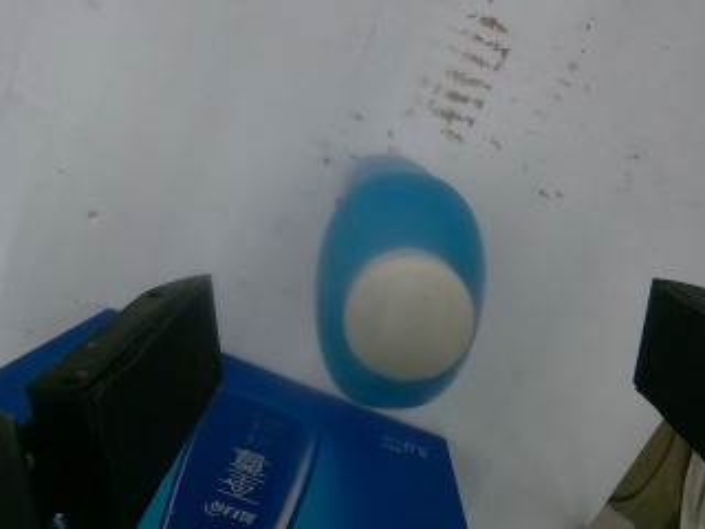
camera depth of the white cap at pixel (408, 314):
0.115 m
depth to the surface at (441, 322):
0.116 m
measured distance the white cap at pixel (408, 314) to the surface at (459, 355):
0.020 m
the surface at (342, 153) or the surface at (459, 355) farther away:
the surface at (342, 153)
distance camera to the surface at (7, 153):
0.295 m
distance between the surface at (441, 322) and the surface at (7, 153):
0.300 m
camera depth of the surface at (217, 31):
0.275 m
